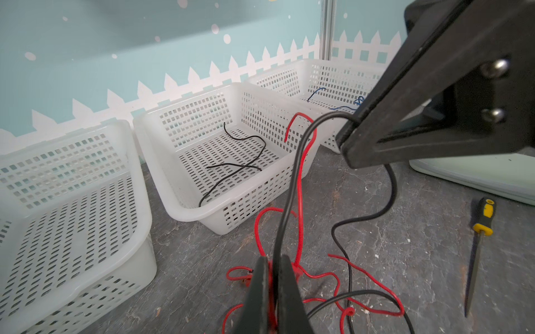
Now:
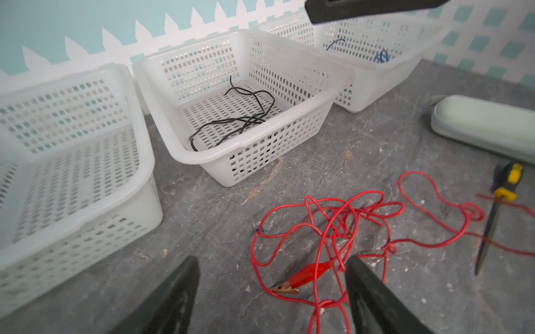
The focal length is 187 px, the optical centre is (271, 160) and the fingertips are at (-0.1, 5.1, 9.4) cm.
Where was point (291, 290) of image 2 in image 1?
out of view
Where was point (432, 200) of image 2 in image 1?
[417, 238]
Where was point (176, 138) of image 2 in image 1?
[172, 193]
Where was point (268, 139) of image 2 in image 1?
[259, 188]
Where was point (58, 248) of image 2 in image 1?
[49, 318]
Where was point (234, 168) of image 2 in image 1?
[228, 217]
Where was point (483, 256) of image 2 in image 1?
[470, 295]
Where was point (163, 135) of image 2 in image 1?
[159, 191]
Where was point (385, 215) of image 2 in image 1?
[375, 256]
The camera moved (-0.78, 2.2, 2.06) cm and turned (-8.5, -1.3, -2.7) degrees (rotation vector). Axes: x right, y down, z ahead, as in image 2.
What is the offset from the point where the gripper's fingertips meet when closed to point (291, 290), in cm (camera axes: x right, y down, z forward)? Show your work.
In image 1: out of view, so can't triangulate
Depth ~ 18.0 cm
Right of the camera ~ 2.0 cm
Down from the camera ~ 11.7 cm
Offset = (right, down, depth) - fingertips = (2.0, 11.7, 18.0) - (-0.1, 5.1, 9.4) = (2.1, 6.6, 8.6) cm
Between the fingers? no
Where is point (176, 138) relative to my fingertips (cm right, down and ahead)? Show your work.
In image 1: (172, 193)
Lens distortion: small, but non-square pixels can throw off triangulation
Depth ~ 20.2 cm
Right of the camera ~ -10.2 cm
Down from the camera ~ -2.2 cm
Offset = (right, down, depth) - fingertips = (-10.2, -2.2, 20.2) - (-0.1, 5.1, 9.4) = (-10.1, -7.3, 10.8) cm
Between the fingers? no
